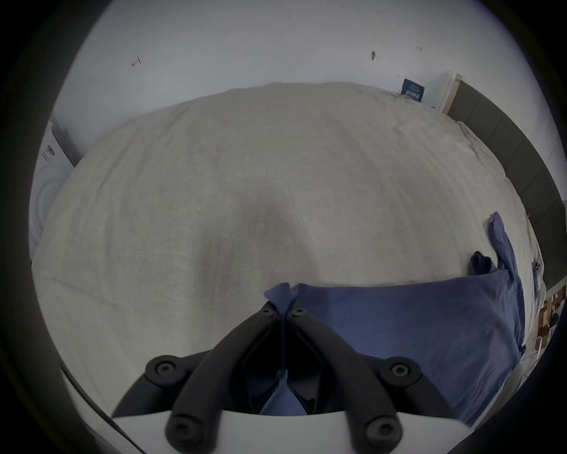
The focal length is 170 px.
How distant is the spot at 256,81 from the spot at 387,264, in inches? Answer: The distance is about 29.4 inches.
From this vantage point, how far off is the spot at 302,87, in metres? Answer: Estimated at 0.430 metres.
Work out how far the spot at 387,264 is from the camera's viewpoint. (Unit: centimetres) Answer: It's roughly 14.0 centimetres from the lens.
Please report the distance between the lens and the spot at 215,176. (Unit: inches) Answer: About 7.7 inches from the camera.
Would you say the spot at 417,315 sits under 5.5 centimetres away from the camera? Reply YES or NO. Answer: NO
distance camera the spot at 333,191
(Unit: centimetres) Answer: About 18.2 centimetres from the camera.
